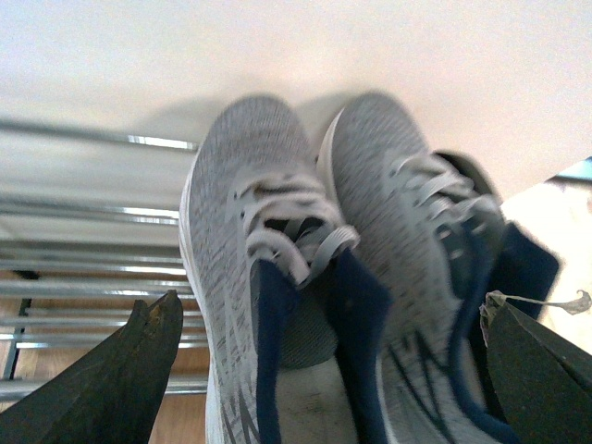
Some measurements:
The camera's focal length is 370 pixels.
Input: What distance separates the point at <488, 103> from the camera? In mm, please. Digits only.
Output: 319
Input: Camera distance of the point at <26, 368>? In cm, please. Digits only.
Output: 63.9
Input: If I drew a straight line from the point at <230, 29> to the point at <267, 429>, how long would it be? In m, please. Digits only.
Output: 0.225
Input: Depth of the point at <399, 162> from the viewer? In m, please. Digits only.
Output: 0.235
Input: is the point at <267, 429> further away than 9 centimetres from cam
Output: Yep.
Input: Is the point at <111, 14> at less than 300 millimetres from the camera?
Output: Yep.
